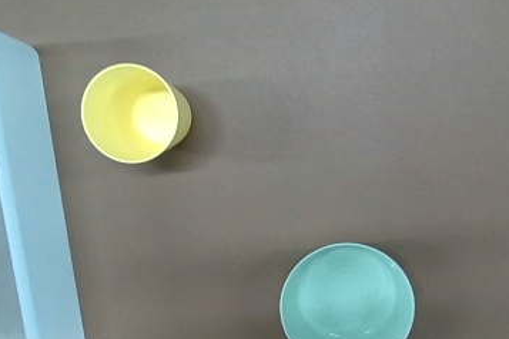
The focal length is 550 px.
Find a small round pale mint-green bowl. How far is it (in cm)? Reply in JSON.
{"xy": [348, 294], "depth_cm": 53.3}
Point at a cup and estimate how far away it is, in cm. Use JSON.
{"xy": [136, 116], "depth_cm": 50.0}
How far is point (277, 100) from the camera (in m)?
0.499
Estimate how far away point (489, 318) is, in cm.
53.5
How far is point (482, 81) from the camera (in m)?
0.489
